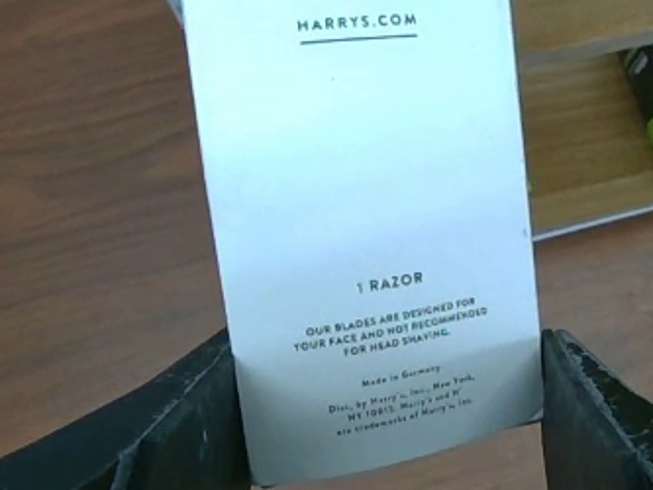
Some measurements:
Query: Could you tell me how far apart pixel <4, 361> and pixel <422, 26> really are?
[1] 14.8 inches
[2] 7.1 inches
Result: [1] 14.8 inches
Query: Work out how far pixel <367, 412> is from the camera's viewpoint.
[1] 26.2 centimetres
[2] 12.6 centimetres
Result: [2] 12.6 centimetres
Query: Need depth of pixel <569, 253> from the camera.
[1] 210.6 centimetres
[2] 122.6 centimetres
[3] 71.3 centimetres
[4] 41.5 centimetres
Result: [4] 41.5 centimetres
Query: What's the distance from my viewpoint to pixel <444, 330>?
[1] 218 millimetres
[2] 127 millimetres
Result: [2] 127 millimetres
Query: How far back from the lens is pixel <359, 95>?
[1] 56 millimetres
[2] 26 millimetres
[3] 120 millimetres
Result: [3] 120 millimetres
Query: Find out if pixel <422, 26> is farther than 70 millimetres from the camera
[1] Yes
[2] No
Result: [1] Yes
